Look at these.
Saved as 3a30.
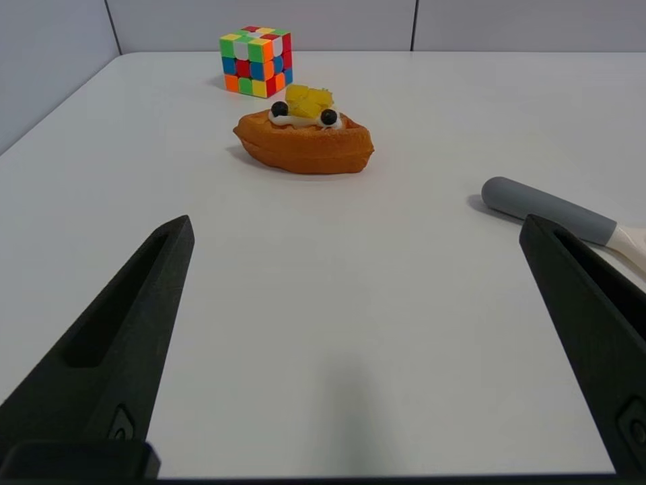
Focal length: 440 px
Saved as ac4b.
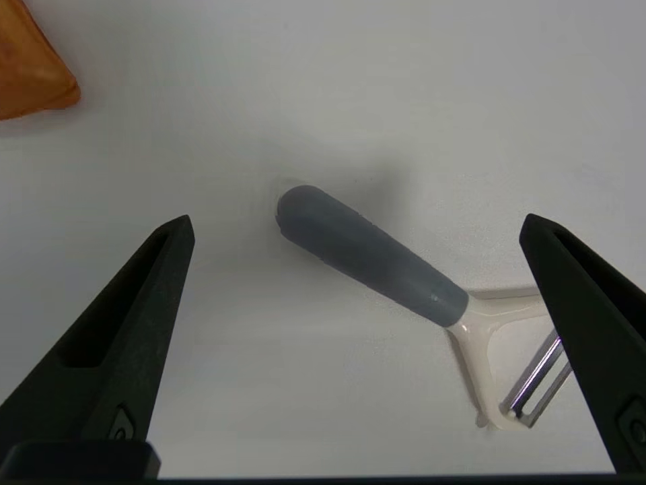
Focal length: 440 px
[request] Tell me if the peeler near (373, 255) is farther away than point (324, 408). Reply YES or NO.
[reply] NO.
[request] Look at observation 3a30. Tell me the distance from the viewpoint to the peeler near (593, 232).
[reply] 11 inches.
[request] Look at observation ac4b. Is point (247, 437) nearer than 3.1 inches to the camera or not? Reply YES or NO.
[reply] NO.
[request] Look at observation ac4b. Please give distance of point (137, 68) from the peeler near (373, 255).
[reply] 5 inches.
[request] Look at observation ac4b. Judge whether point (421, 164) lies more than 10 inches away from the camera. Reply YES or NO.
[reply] NO.
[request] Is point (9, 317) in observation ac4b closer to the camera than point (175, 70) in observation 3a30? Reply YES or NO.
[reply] YES.
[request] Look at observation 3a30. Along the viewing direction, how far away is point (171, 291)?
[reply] 4 inches.
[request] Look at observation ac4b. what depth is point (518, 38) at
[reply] 7 inches.
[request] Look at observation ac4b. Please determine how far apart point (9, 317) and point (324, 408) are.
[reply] 6 inches.
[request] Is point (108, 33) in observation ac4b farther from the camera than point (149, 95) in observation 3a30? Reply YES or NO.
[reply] NO.
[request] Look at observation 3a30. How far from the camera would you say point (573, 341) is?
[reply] 4 inches.
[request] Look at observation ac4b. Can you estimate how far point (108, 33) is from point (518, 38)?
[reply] 7 inches.
